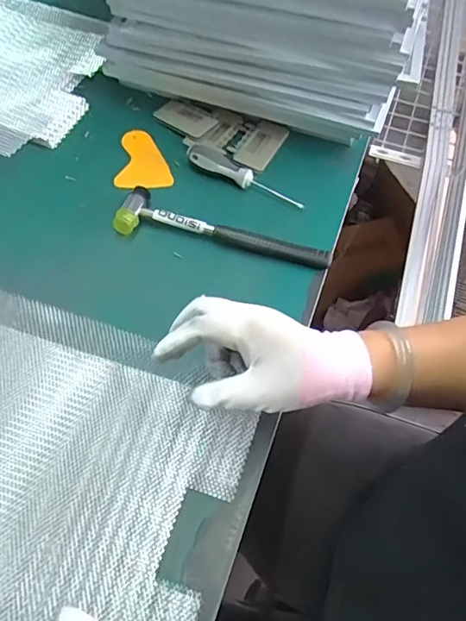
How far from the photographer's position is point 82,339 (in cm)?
40.1

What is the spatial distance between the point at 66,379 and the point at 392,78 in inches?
17.65

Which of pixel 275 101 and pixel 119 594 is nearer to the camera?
pixel 119 594

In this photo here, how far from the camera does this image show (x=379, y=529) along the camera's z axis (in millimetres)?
374

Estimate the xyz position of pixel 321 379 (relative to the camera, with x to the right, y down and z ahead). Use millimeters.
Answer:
(67, 52, 370)

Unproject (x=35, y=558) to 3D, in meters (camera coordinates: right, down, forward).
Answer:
(-0.135, 0.170, 0.337)

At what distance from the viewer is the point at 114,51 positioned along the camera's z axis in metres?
0.588

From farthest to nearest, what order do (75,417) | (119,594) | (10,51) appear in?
(10,51) → (75,417) → (119,594)

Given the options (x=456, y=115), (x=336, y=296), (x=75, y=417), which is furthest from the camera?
(x=336, y=296)

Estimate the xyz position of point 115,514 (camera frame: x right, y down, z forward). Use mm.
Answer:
(-89, 154, 371)

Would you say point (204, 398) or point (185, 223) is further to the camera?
point (185, 223)

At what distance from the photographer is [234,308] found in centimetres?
39.3

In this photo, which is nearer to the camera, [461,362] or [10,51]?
[461,362]

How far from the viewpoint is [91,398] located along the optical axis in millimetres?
395

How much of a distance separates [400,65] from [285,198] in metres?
0.183

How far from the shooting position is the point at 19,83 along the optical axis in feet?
2.139

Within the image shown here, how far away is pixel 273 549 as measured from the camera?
2.085 ft

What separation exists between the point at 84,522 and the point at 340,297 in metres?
1.003

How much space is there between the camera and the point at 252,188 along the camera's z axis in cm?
59.5

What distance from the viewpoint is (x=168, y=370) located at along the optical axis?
40.9 centimetres

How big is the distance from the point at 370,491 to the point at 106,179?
1.499 feet

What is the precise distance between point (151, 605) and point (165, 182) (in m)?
0.446

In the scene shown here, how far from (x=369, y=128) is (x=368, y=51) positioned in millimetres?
89
